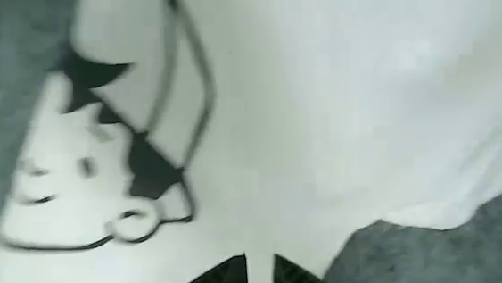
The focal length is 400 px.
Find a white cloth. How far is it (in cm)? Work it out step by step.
Location: (396, 103)
Edges: (10, 197), (491, 197)
Size in the image = 491 − 10 = 481 px
True size ≈ 22.7 cm
Distance = focal length × true size / size in the image = 400 × 22.7 / 481 = 18.9 cm
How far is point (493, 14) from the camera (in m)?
0.165
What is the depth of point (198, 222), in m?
0.193
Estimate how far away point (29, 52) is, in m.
0.182
